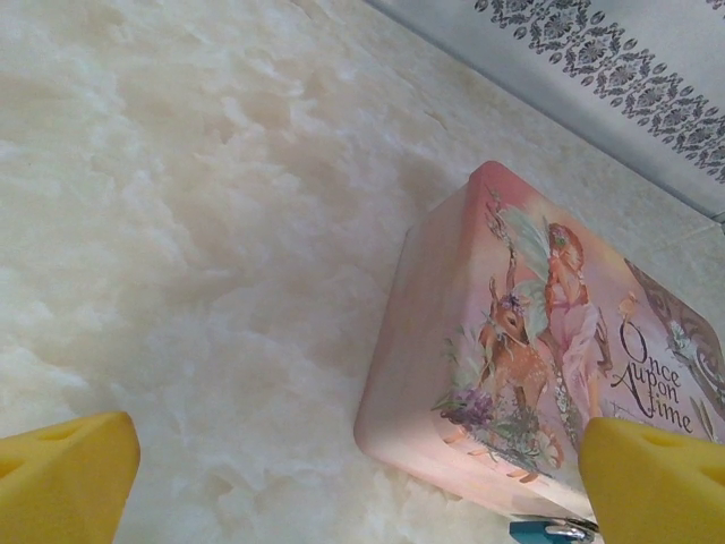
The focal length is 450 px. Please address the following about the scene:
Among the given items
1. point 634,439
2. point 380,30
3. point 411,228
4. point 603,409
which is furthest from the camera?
point 380,30

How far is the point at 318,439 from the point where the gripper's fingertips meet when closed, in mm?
155

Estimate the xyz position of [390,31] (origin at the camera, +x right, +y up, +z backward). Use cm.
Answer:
(3.5, 24.5, -44.4)

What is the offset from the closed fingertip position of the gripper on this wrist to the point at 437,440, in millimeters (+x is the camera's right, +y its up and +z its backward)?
(34, -36, -96)

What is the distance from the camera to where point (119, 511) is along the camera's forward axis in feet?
0.294

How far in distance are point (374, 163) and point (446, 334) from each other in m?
0.184

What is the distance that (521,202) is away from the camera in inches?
10.84

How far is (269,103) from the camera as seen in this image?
32.0 centimetres

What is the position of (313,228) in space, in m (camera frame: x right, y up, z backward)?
(-0.027, 0.031, -0.294)

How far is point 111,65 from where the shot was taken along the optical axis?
267 mm

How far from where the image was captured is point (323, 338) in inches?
10.42

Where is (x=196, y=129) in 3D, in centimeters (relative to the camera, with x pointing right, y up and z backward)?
(-10.0, 9.2, -27.9)

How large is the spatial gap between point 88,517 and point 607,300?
291mm

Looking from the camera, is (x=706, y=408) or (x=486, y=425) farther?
(x=706, y=408)

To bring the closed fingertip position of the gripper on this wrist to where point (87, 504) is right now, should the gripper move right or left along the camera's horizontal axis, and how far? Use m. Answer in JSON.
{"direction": "left", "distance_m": 0.049}

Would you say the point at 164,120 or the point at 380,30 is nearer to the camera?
the point at 164,120

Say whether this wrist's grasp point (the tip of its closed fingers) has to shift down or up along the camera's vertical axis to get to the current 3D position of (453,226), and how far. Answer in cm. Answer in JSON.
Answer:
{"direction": "up", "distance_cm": 6.4}

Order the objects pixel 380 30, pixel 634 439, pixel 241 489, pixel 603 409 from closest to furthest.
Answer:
pixel 634 439 < pixel 241 489 < pixel 603 409 < pixel 380 30

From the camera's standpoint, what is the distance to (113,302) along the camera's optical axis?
0.214m

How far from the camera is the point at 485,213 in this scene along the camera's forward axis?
0.821 ft

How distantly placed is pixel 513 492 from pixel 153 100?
29.9 centimetres

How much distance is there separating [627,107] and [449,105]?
31.0cm

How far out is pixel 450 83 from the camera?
46.1 centimetres

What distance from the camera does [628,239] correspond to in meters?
0.527

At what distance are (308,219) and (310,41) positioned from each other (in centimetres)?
17.8

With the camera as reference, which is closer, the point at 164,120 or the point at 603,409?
the point at 603,409

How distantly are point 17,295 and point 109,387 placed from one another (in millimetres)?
57
